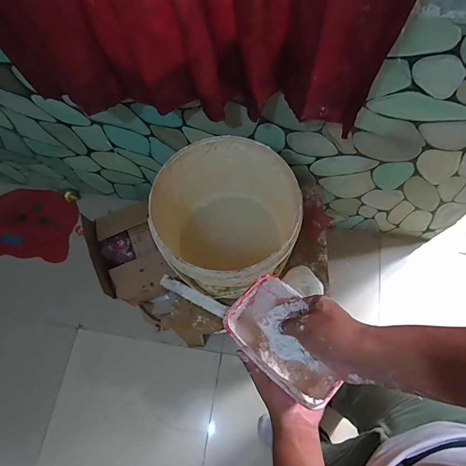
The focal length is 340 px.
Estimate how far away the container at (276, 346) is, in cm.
45.6
